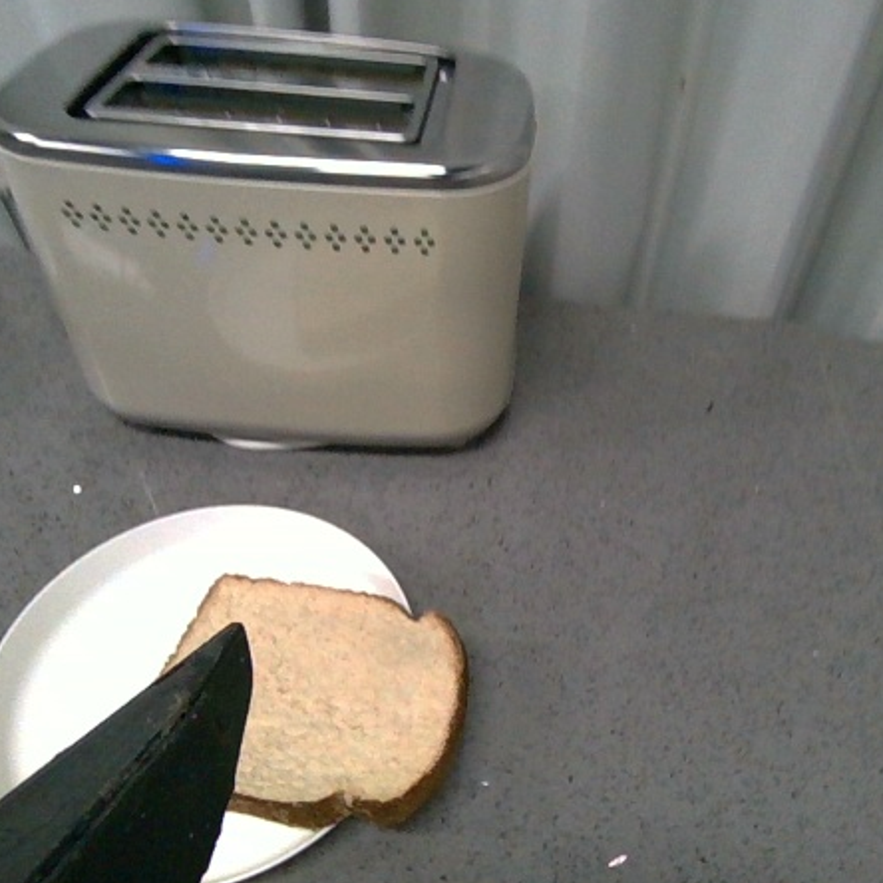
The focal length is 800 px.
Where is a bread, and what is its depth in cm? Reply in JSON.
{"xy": [360, 683], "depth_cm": 33.3}
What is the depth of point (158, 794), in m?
0.076
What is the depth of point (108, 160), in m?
0.337
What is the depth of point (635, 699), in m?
0.367
